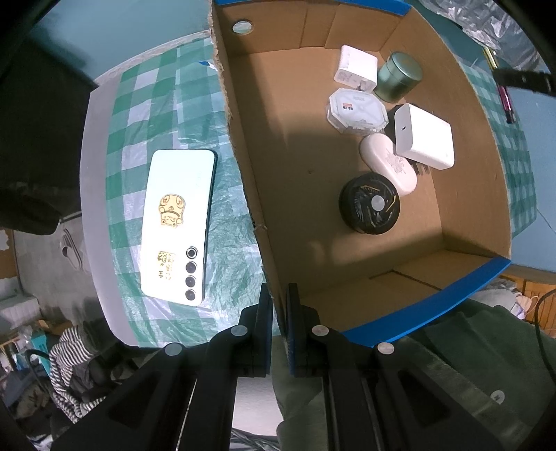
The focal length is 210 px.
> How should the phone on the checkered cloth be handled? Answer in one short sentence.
Grip it gently by its edges and avoid dropping it.
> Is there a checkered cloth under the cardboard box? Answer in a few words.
Yes, a green and white one.
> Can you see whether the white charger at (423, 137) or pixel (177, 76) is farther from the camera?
pixel (177, 76)
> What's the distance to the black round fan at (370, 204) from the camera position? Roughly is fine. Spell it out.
eighteen centimetres
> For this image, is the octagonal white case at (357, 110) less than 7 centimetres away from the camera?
no
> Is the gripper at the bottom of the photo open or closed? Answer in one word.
Open
